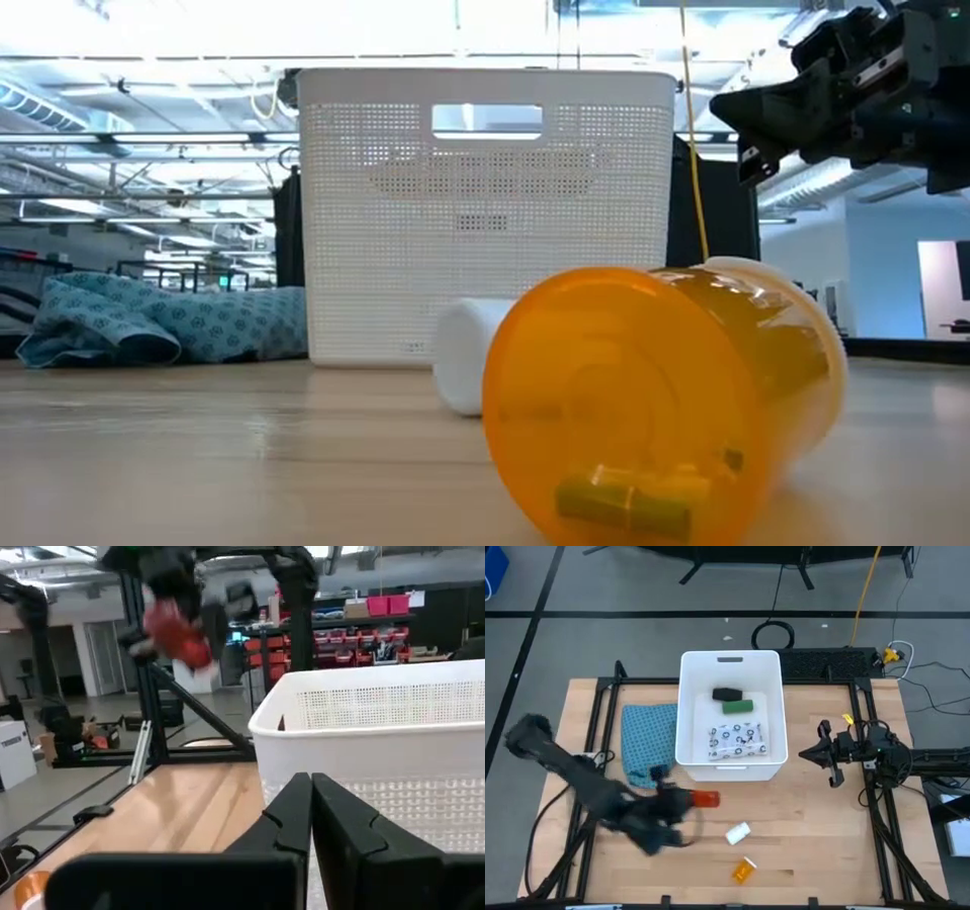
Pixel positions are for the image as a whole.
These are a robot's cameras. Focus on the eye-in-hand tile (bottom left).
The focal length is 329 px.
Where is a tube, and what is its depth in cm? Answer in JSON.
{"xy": [179, 632], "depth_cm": 38.1}
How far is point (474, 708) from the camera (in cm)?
39.9
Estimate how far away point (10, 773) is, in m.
3.044
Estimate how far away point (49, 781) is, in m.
3.176
